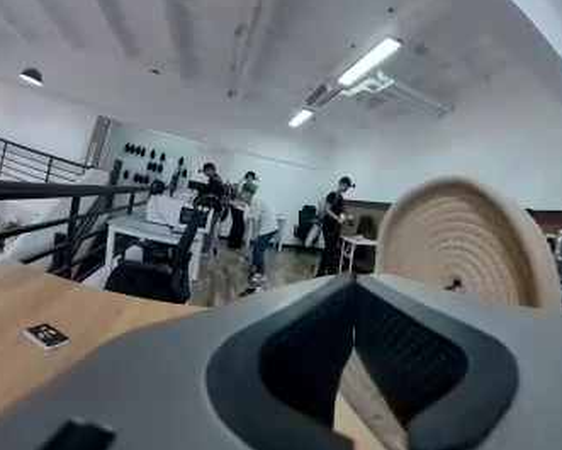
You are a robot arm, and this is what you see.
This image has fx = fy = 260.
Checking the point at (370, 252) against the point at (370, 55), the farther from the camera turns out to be the point at (370, 252).
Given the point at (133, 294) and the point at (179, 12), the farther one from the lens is the point at (179, 12).
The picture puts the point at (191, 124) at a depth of 5.68 metres.
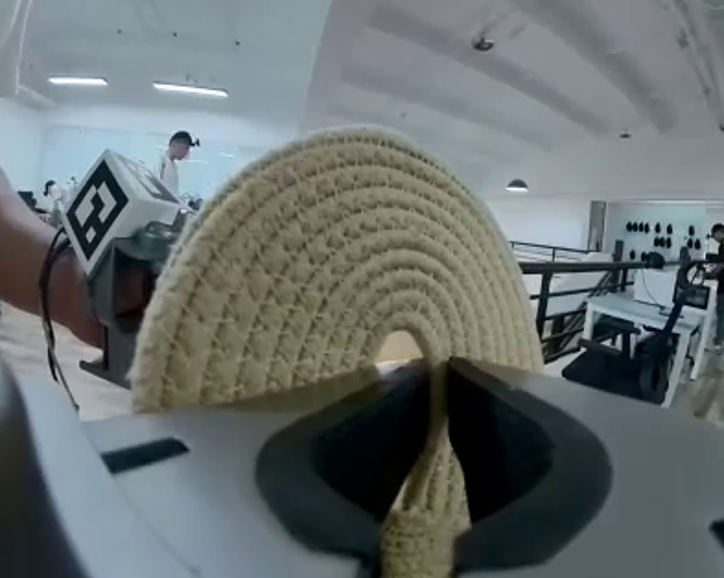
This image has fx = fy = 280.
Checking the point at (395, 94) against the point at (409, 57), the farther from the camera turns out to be the point at (395, 94).
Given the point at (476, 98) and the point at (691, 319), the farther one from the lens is the point at (476, 98).
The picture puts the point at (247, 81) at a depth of 4.34 metres.
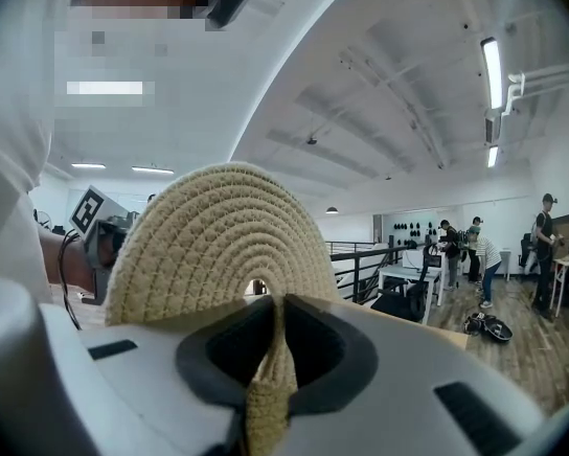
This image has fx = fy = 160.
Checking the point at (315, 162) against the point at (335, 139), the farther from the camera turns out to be the point at (315, 162).
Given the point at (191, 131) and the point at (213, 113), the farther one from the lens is the point at (191, 131).
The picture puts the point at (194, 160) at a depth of 4.40 metres.
